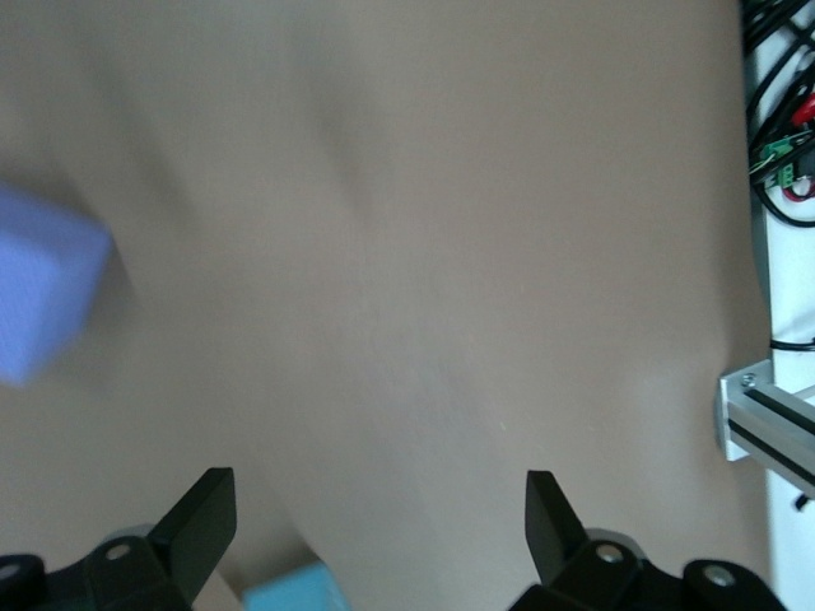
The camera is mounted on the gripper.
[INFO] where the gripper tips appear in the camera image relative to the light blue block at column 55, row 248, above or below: below
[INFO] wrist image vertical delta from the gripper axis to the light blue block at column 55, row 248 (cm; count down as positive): -8.5
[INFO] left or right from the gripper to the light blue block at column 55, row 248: left
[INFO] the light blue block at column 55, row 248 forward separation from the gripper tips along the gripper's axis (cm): 5.5
